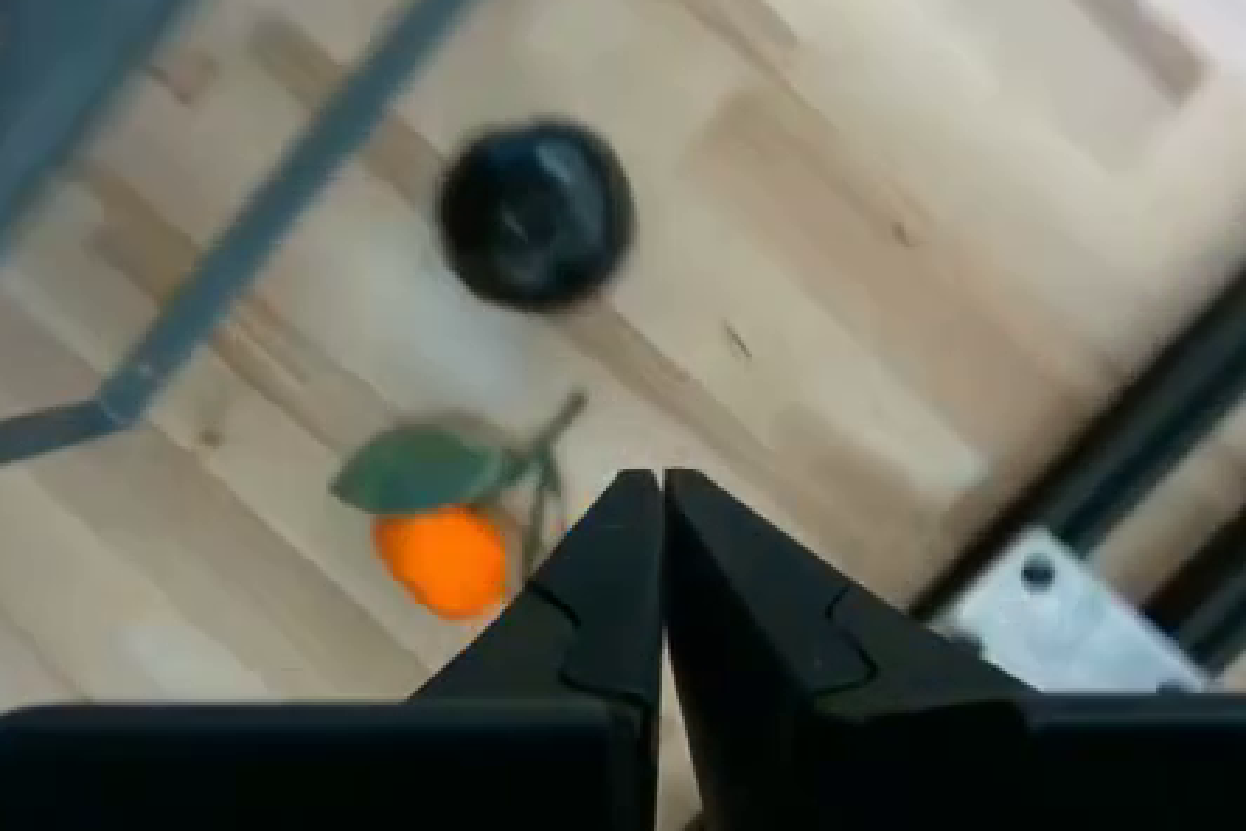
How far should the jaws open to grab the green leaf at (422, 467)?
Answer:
26 mm
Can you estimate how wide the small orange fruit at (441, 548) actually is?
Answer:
33 mm
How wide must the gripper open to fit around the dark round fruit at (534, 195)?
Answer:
52 mm
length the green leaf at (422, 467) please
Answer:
52 mm
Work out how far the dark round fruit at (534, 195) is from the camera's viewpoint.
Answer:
245 mm
